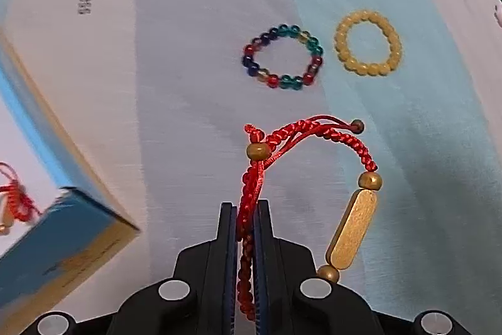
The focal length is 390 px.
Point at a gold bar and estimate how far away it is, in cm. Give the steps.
Location: (352, 229)
Edge pixels: (334, 267), (370, 190)
Span in the image = √((370 − 334)² + (267 − 190)²) = 85 px
Real span ≈ 2.9 cm
Depth = focal length × real span / span in the image = 390 × 2.9 / 85 = 13.3 cm
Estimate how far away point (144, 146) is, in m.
0.282
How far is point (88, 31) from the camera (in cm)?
32.9
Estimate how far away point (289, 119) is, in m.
0.291
